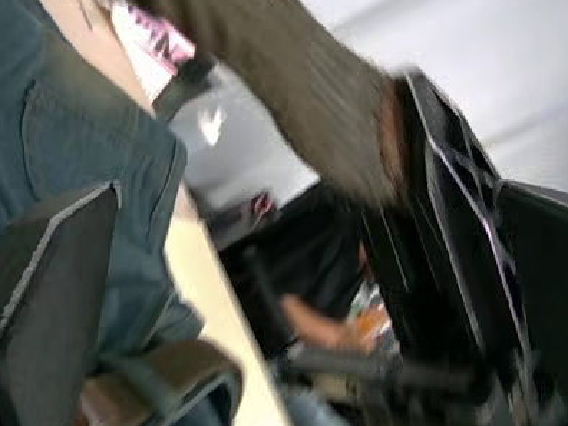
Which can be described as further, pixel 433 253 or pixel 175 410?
pixel 175 410

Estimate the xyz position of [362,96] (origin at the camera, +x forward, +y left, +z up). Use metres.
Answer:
(0.115, -0.016, 0.024)

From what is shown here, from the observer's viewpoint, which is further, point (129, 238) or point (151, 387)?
point (129, 238)

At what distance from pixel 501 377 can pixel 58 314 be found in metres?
0.10

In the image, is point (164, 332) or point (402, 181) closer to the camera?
point (402, 181)

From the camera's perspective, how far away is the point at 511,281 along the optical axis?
125 millimetres

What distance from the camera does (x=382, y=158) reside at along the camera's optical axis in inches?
4.67

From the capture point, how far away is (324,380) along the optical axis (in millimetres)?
157

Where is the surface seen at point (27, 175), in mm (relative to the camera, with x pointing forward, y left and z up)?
(302, 139, 20)

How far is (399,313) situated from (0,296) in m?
0.10

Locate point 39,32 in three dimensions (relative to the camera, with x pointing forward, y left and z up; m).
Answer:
(0.385, 0.173, 0.127)

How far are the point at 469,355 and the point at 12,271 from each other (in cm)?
10.1

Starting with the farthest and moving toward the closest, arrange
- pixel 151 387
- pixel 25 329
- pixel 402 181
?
pixel 151 387, pixel 402 181, pixel 25 329

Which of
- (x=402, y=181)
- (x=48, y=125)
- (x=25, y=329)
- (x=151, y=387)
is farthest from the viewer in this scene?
(x=48, y=125)

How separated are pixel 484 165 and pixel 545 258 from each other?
43 mm

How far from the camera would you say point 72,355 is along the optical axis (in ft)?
0.26

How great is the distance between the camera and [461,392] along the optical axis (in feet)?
0.42

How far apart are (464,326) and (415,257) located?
1.9 centimetres

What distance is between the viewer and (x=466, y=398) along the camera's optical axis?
12.6cm

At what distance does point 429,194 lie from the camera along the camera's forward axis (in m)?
0.12

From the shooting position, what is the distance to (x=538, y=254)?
93 millimetres

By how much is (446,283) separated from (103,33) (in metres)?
0.56

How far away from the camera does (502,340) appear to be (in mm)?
129
